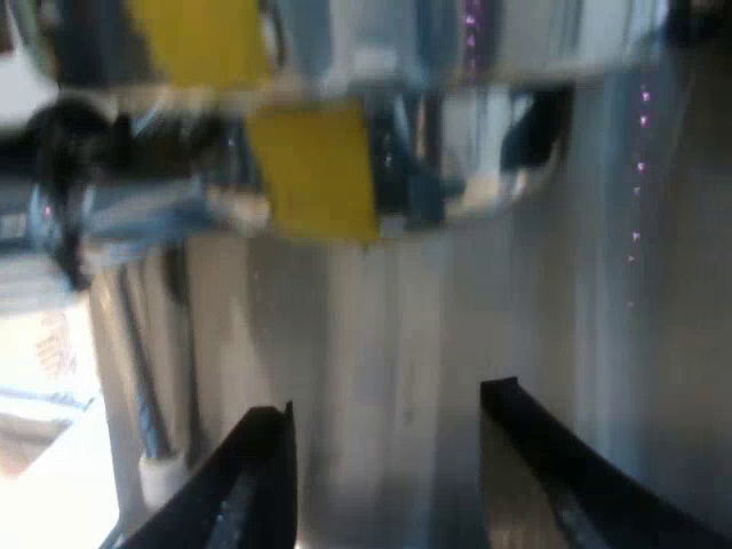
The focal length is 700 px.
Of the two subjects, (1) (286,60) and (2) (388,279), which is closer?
(1) (286,60)

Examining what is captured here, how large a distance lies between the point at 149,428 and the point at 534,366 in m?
0.11

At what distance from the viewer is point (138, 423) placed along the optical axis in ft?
0.68

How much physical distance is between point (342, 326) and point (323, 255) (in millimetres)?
20

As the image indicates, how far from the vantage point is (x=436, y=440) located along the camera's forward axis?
19.0 cm

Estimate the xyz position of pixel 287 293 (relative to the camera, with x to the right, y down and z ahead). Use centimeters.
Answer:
(-2.3, 0.2, 18.3)

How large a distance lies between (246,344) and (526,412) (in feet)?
0.34

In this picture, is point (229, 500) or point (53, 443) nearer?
point (229, 500)

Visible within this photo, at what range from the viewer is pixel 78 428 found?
0.29 meters

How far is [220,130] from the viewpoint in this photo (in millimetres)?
99

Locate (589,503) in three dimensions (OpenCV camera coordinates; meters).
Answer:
(0.025, 0.025, 0.081)

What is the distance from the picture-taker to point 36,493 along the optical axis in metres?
0.25

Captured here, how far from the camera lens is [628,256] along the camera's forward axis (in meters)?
0.17

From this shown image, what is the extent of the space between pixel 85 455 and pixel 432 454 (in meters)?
0.15

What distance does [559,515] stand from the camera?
0.273ft

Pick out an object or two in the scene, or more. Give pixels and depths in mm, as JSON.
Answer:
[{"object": "yellow sticker", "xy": [315, 172], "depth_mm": 89}, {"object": "steam wand", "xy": [160, 475], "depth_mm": 203}]

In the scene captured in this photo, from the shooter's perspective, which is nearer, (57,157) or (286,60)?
(286,60)

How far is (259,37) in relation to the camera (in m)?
0.06
